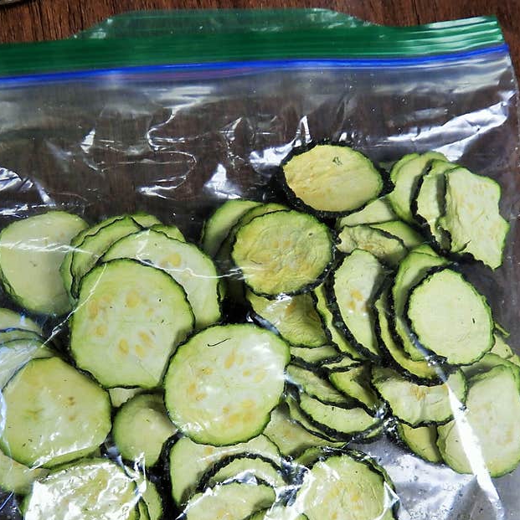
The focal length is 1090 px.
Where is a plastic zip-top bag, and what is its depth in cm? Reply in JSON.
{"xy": [230, 321], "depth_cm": 45.0}
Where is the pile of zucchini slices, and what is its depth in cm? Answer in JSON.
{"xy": [239, 369], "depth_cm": 43.3}
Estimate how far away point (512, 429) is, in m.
0.459
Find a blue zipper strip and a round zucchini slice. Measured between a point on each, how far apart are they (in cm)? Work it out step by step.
Blue zipper strip: at (213, 69), depth ≈ 48.8 cm
Round zucchini slice: at (226, 383), depth ≈ 43.2 cm
Gap in the image plane ≈ 14.0 cm
Depth gap = 48.8 − 43.2 = 5.6 cm
Total distance = √(gap in the image plane² + depth gap²) = √(14.0² + 5.6²) = 15.1 cm
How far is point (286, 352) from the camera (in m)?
0.437
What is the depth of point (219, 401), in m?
0.432
